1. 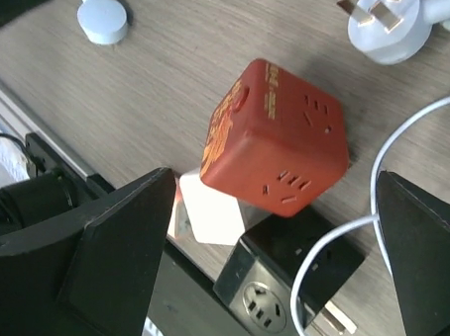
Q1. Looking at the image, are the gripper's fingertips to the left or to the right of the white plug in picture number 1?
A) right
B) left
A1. B

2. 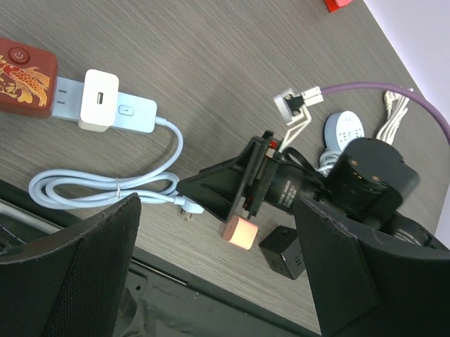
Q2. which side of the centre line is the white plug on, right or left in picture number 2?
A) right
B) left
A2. B

